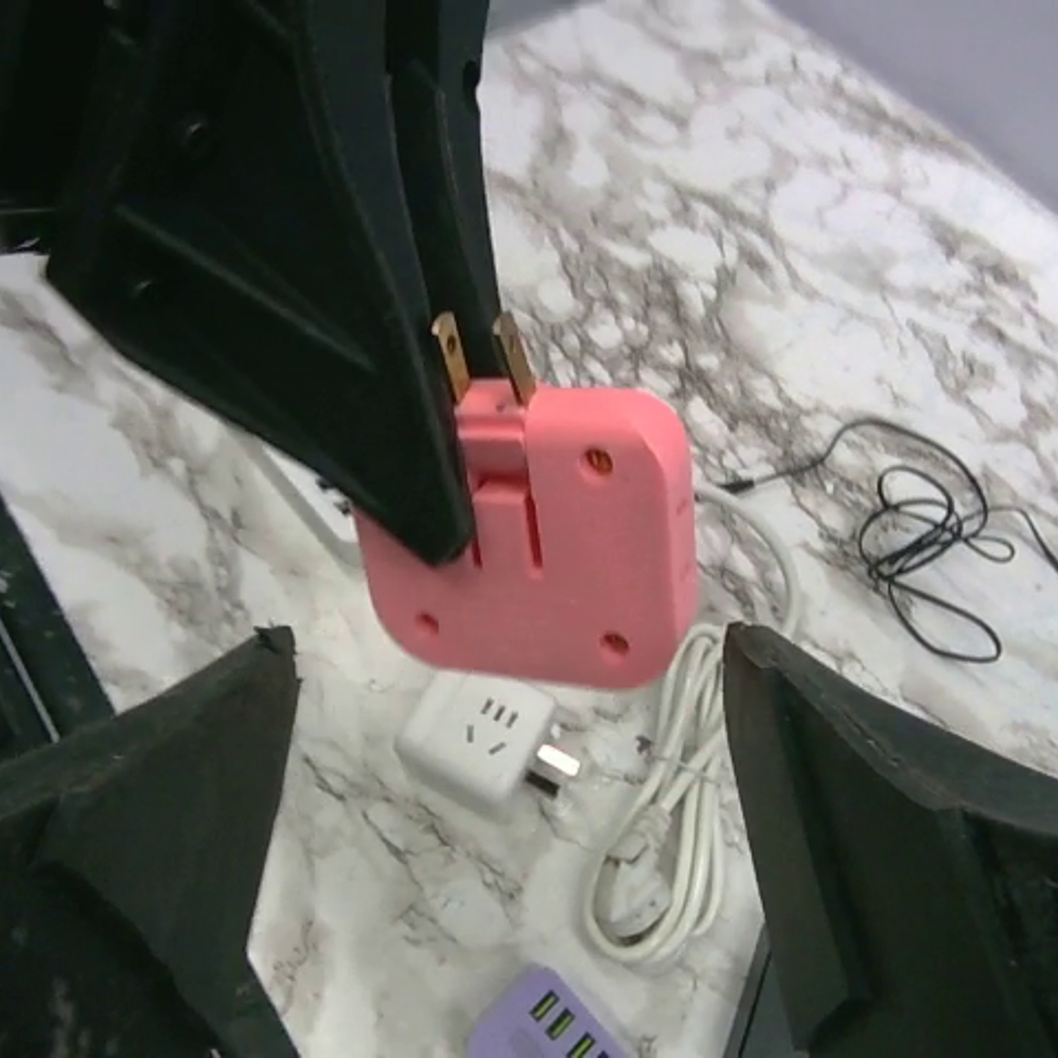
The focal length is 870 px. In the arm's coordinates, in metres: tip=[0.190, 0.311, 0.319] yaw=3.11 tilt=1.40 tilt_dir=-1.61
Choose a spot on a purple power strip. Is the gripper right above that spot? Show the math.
Purple power strip: at (536, 1019)
Spot straight below the gripper: (517, 690)
Error right in the picture: about 0.010 m
Error up in the picture: about -0.050 m
Picture right, in the arm's axes = (cos(yaw), sin(yaw)) = (cos(3.11), sin(3.11)) = (-1.000, 0.032)
Picture up, in the arm's axes = (-sin(yaw), cos(yaw)) = (-0.032, -1.000)
Move = error right * picture right + error up * picture up = 0.010 * (-1.000, 0.032) + (-0.050) * (-0.032, -1.000) = (-0.008, 0.050) m
Goal = tip + move = (0.190, 0.311) + (-0.008, 0.050) = (0.182, 0.361) m
Length of the move = sqrt((-0.008)^2 + 0.050^2) = 0.051 m
Lined up (within 0.02 m)? 0.051 >= 0.02, so no
